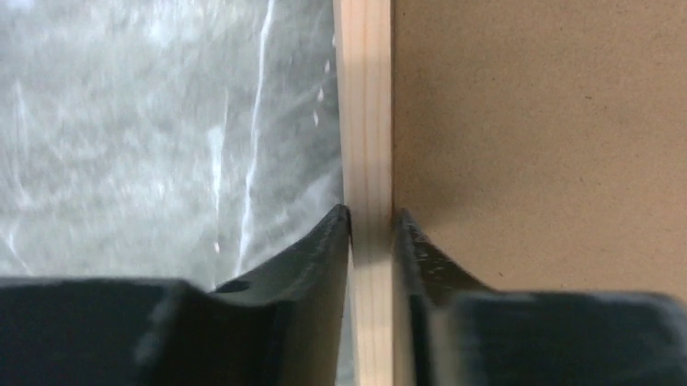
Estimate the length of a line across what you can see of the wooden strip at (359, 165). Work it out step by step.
True size ≈ 1.6 cm
Endpoints: (343, 165), (391, 165)
Size in the image = 391 - 343 = 48 px
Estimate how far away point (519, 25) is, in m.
0.139
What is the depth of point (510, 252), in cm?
17.8
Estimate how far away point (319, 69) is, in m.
0.141
